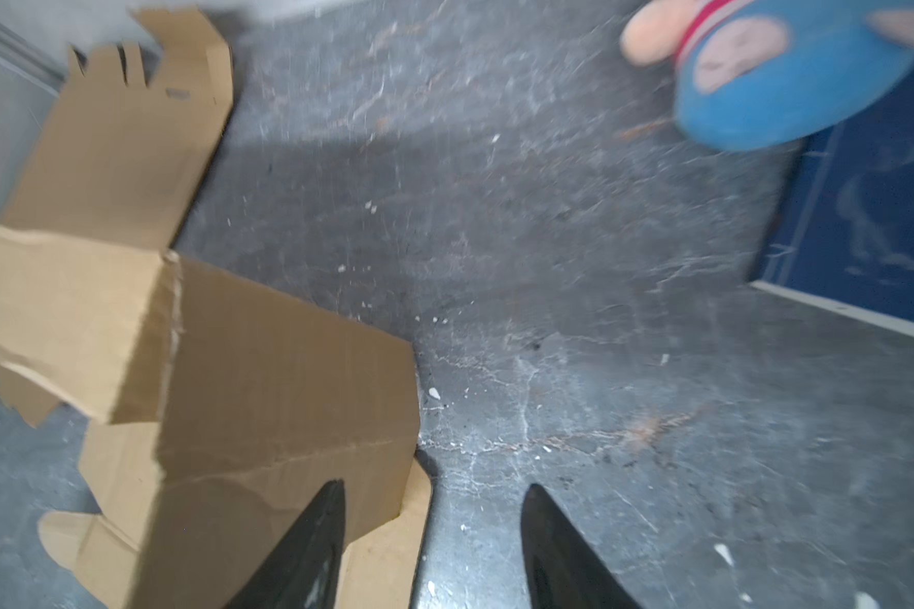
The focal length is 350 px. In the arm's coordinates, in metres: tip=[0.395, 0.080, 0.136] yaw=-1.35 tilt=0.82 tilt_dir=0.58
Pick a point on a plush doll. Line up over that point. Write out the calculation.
Plush doll: pixel (785, 61)
Where the gripper would land: (503, 450)
Offset right in the image ≈ 0.135 m
Offset up in the image ≈ 0.148 m
Image right, in the arm's axes = (cos(yaw), sin(yaw)) = (cos(-1.35), sin(-1.35)) = (0.219, -0.976)
Image up, in the arm's axes = (-sin(yaw), cos(yaw)) = (0.976, 0.219)
Move = offset right · image right + offset up · image up = 0.135 · (0.219, -0.976) + 0.148 · (0.976, 0.219) = (0.174, -0.099) m
New position = tip + move = (0.395, 0.080) + (0.174, -0.099) = (0.569, -0.019) m
Distance to move = √(0.174² + (-0.099)²) = 0.200 m
Lined up to begin with (within 0.02 m)? 0.200 ≥ 0.02, so no
